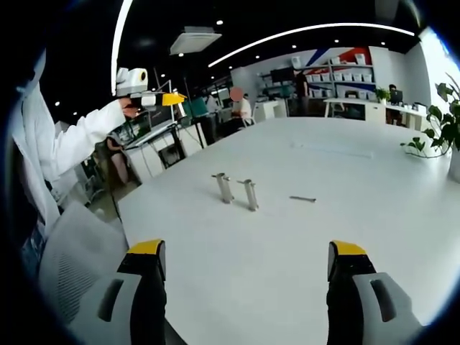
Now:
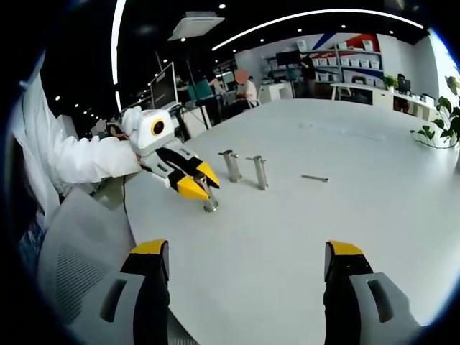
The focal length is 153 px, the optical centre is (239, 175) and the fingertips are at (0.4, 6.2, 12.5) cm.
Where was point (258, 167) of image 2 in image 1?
[248, 190]
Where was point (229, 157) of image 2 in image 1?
[222, 179]
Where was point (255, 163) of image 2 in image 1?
[245, 187]
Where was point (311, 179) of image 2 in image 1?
[299, 200]
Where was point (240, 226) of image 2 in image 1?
[232, 244]
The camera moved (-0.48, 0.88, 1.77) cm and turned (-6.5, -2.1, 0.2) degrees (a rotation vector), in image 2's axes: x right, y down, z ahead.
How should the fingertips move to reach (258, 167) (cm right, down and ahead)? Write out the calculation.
In image 1: (248, 190)
Lens distortion: small
Without the rotation = (248, 190) rotated by (6.5, 2.1, -0.2) degrees = (254, 173)
Shift in y = 173 - 167 = 6 px, too small to triangulate
Estimated depth ≈ 24.7 cm
Right of the camera = (x - centre x) × depth / focal length = (258 - 239) × 24.7 / 153 = 3.1 cm
Down from the camera = (y - centre y) × depth / focal length = (167 - 175) × 24.7 / 153 = -1.3 cm
Offset = (right, down, depth) - fingertips = (3.1, -1.3, 24.7) - (0.4, 6.2, 12.5) = (2.7, -7.5, 12.2) cm
Between the fingers? no
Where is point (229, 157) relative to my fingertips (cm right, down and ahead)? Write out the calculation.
In image 1: (222, 179)
Lens distortion: small
Without the rotation = (222, 179) rotated by (6.5, 2.1, -0.2) degrees = (228, 162)
Shift in y = 162 - 157 = 5 px, too small to triangulate
Estimated depth ≈ 28.0 cm
Right of the camera ≈ -1.8 cm
Down from the camera ≈ -3.5 cm
Offset = (right, down, depth) - fingertips = (-1.8, -3.5, 28.0) - (0.4, 6.2, 12.5) = (-2.2, -9.7, 15.5) cm
Between the fingers? no
